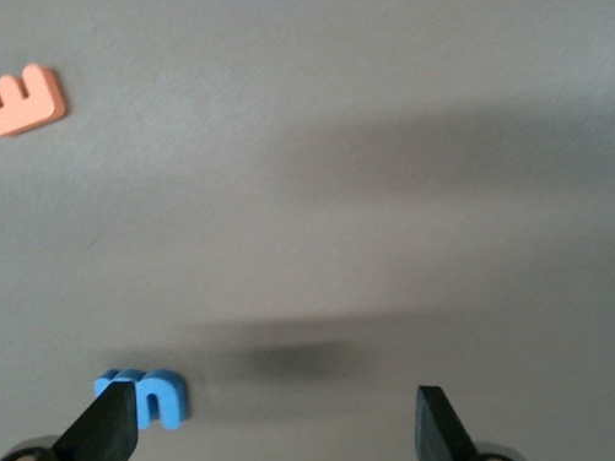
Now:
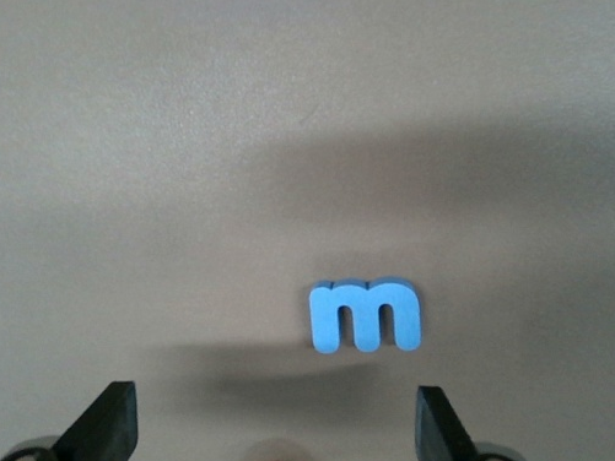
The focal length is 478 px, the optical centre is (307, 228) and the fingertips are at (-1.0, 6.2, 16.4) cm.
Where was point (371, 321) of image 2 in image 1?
[143, 406]
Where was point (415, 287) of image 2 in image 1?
[177, 378]
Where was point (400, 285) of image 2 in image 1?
[162, 380]
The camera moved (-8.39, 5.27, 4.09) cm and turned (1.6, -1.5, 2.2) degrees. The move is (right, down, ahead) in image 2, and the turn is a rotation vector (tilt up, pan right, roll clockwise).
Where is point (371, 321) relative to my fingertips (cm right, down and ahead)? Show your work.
Same point in image 1: (143, 406)
Lens distortion: small
With the camera's turn undone = (143, 406) rotated by (-1.6, 1.5, -2.2) degrees = (162, 426)
Disparity in x = 162 - 371 = -209 px
Pixels from centre = 162 - 307 = -145 px
Depth = (focal length * move right - pixels from centre * move ahead) / disparity = (478 * (-8.39) - (-145) * 4.09) / (-209) = (-4010.42 - (-593.05)) / (-209) = -3417.37 / (-209) = 16.4 cm
Right of the camera = (x - centre x) * depth / focal length = (371 - 307) * 16.4 / 478 = 2.2 cm
Down from the camera = (y - centre y) * depth / focal length = (321 - 228) * 16.4 / 478 = 3.2 cm
Offset = (right, down, depth) - fingertips = (2.2, 3.2, 16.4) - (-1.0, 6.2, 16.4) = (3.2, -3.0, 0.0) cm
Between the fingers? no
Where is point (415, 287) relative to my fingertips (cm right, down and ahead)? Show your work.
Same point in image 1: (177, 378)
Lens distortion: small
With the camera's turn undone = (177, 378) rotated by (-1.6, 1.5, -2.2) degrees = (195, 396)
Disparity in x = 195 - 415 = -220 px
Pixels from centre = 195 - 307 = -112 px
Depth = (focal length * move right - pixels from centre * move ahead) / disparity = (478 * (-8.39) - (-112) * 4.09) / (-220) = (-4010.42 - (-458.08)) / (-220) = -3552.34 / (-220) = 16.1 cm
Right of the camera = (x - centre x) * depth / focal length = (415 - 307) * 16.1 / 478 = 3.6 cm
Down from the camera = (y - centre y) * depth / focal length = (287 - 228) * 16.1 / 478 = 2.0 cm
Offset = (right, down, depth) - fingertips = (3.6, 2.0, 16.1) - (-1.0, 6.2, 16.4) = (4.6, -4.2, -0.3) cm
Between the fingers? no
